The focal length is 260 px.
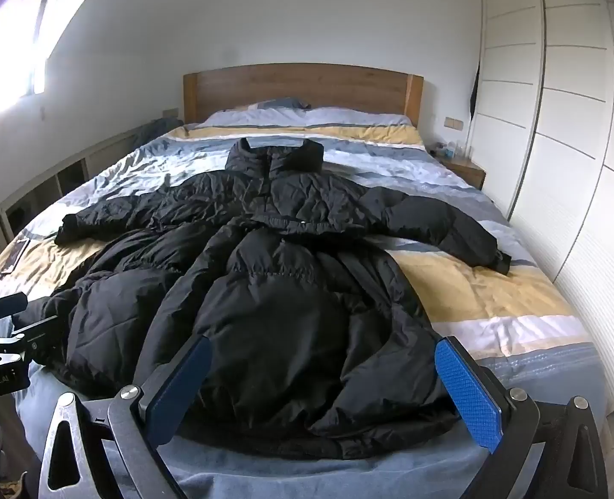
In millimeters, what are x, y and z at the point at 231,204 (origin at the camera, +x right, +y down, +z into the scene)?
(-154, -91, 521)

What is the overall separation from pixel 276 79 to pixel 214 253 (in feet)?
6.001

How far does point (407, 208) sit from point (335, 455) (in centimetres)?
47.7

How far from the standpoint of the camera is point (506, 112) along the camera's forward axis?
3.970 feet

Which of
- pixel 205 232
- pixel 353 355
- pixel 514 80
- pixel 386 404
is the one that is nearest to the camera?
pixel 386 404

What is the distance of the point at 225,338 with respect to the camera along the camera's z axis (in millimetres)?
225

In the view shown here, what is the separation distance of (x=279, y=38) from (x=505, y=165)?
183.5 cm

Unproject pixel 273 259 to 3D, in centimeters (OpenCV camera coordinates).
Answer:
(-4.3, 1.3, 33.4)

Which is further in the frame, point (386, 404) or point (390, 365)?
point (390, 365)

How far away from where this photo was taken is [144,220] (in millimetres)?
512

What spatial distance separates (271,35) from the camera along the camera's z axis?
1488mm

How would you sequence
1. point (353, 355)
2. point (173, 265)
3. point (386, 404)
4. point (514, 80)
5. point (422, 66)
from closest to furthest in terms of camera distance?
point (386, 404) → point (353, 355) → point (173, 265) → point (514, 80) → point (422, 66)

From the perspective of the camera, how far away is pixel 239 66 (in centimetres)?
161.2

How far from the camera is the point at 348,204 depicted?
21.06 inches

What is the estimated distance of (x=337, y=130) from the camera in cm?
147.5

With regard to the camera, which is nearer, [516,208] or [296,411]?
[296,411]

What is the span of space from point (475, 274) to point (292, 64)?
1.870 metres

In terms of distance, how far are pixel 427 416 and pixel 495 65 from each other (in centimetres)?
220.3

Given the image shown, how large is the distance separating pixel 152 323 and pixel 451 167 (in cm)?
189.1

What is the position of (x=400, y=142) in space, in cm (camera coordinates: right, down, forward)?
(54.6, -63.9, 141.4)

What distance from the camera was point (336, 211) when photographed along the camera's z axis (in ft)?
1.692

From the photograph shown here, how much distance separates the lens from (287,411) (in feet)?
0.643

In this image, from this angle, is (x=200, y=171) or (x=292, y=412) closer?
(x=292, y=412)
